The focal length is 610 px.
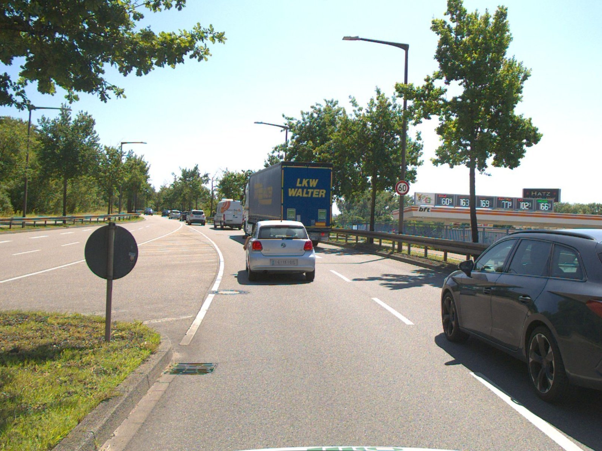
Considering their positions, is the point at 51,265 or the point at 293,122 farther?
the point at 293,122

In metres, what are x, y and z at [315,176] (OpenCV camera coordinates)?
(0.73, -2.29, 29.47)

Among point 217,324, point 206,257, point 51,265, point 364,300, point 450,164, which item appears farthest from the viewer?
point 206,257

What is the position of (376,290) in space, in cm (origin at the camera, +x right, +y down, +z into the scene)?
(164, 135, 1322)

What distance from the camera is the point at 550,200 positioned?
49.9 m

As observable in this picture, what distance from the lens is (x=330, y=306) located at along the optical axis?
1099cm

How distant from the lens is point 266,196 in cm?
3447

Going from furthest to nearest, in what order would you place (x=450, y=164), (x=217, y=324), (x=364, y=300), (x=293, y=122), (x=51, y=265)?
1. (x=293, y=122)
2. (x=450, y=164)
3. (x=51, y=265)
4. (x=364, y=300)
5. (x=217, y=324)

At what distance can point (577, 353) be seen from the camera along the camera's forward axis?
4.91 metres

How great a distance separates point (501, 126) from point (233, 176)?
51.3 meters

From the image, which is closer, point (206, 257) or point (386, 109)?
point (206, 257)

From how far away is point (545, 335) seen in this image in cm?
547

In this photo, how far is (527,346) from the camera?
574cm

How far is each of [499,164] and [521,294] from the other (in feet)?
49.0

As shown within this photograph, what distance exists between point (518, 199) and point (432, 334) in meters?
45.2

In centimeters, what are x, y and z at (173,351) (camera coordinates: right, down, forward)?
(-143, 135, 687)

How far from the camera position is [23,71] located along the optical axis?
26.6ft

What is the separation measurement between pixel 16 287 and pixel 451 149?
494 inches

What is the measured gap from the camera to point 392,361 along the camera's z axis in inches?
258

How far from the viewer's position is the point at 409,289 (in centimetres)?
1349

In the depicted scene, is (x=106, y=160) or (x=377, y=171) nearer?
(x=377, y=171)

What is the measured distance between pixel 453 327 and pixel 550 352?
8.81ft

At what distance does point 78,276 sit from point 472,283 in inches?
448
